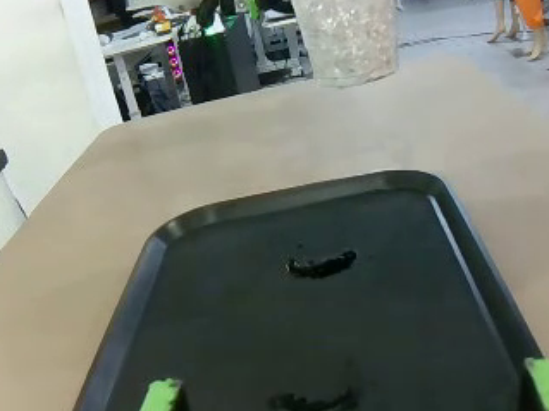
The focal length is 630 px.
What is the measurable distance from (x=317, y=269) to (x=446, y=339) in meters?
0.13

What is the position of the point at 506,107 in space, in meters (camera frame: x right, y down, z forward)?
(0.253, -0.106, 0.646)

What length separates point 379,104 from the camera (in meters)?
0.77

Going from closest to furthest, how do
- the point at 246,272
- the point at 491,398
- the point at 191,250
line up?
the point at 491,398 < the point at 246,272 < the point at 191,250

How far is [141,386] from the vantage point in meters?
0.36

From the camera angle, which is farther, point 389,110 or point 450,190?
point 389,110

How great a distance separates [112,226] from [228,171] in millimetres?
141

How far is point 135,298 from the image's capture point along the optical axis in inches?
17.85

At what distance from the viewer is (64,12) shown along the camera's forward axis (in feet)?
5.87

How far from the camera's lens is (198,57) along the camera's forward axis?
302.9 centimetres

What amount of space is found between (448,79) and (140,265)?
19.61 inches

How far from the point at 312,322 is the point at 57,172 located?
1778 millimetres

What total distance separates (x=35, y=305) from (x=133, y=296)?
0.11m

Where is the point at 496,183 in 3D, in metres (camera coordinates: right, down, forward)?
(0.182, -0.018, 0.492)

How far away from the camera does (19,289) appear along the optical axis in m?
0.53

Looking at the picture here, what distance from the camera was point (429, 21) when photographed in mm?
5240

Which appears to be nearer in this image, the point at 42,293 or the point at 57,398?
the point at 57,398

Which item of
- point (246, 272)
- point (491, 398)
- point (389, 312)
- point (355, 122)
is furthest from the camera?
point (355, 122)

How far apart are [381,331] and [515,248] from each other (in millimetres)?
116

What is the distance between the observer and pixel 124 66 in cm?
316.4

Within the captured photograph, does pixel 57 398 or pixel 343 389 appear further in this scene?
pixel 57 398

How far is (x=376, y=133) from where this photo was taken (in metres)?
0.67

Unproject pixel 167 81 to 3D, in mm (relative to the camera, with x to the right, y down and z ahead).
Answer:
(-627, -722, 3588)
